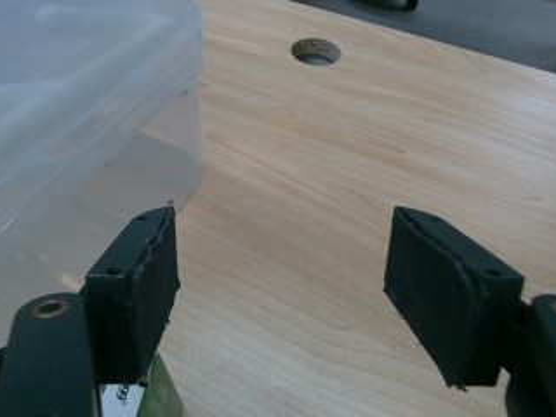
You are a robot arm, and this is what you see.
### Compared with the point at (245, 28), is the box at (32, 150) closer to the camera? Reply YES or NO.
YES

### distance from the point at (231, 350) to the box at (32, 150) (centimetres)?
about 13.5 centimetres

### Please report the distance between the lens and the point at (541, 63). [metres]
about 1.518 metres

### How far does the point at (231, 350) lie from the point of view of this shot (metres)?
about 0.198 metres

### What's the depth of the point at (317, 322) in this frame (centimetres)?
about 21.2 centimetres

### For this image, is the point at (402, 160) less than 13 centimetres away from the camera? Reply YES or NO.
NO

